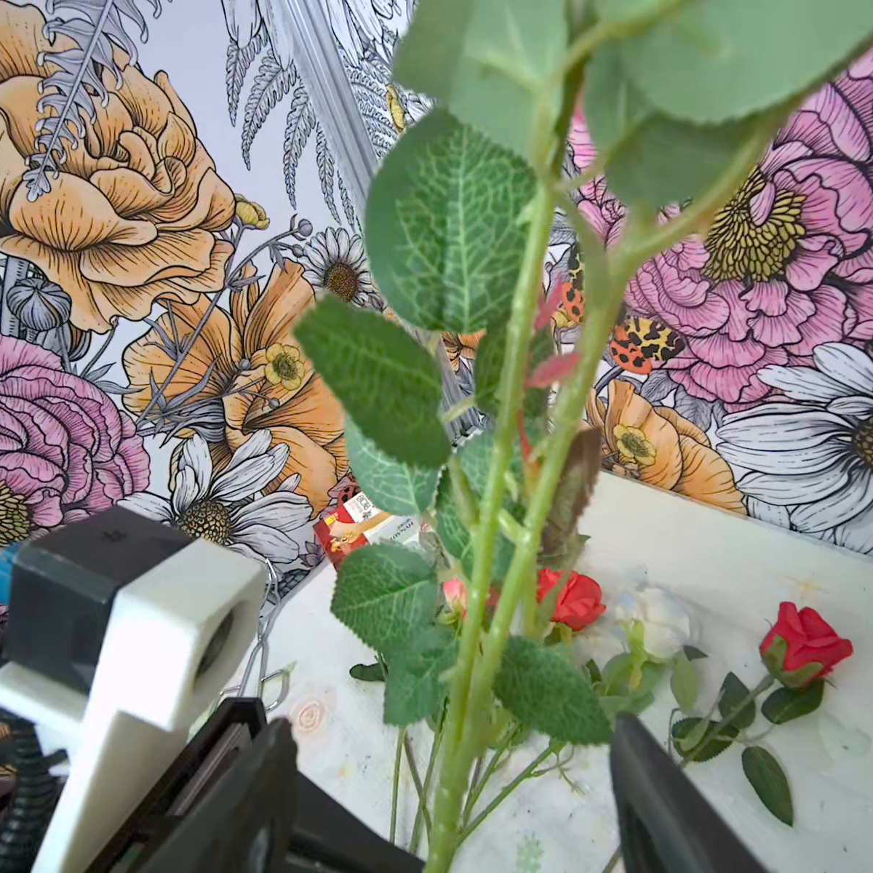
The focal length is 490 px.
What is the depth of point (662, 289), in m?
0.482
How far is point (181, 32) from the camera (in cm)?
51.0
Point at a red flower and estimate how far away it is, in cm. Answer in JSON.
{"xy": [799, 650], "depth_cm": 39.5}
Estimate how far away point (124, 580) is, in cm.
11.1
